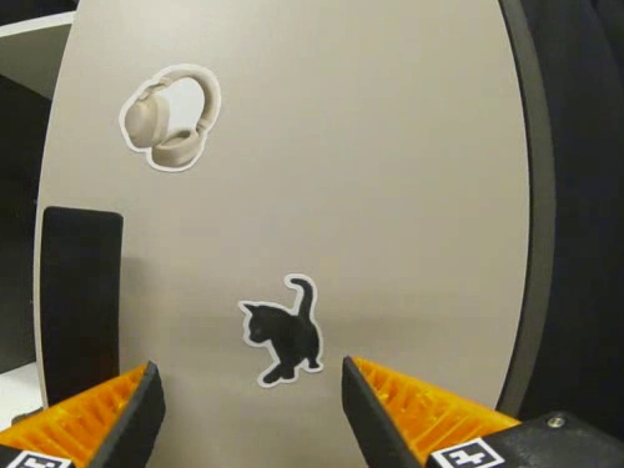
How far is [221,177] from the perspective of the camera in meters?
0.175

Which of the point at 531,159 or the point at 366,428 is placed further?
the point at 531,159

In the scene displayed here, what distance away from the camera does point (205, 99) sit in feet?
0.575

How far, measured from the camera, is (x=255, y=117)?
0.177 m

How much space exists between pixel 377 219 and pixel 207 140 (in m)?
0.089

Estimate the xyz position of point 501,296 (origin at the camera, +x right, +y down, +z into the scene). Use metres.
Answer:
(0.100, 0.040, 0.190)

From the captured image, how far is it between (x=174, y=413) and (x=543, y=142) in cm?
25.6

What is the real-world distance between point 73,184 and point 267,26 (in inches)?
5.40

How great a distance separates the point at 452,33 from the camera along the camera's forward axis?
0.189 m

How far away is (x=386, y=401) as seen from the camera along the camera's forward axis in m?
0.134

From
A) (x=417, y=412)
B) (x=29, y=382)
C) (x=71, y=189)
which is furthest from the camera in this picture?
(x=29, y=382)

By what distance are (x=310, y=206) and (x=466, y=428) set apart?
0.407 ft

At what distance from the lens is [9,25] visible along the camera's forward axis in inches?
10.05

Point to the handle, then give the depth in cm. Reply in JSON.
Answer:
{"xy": [79, 300], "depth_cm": 14.6}

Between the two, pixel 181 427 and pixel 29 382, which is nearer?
pixel 181 427

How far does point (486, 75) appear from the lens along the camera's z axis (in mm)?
190

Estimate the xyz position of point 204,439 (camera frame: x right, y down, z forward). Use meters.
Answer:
(-0.049, 0.124, 0.175)

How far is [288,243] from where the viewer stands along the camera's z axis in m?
0.178
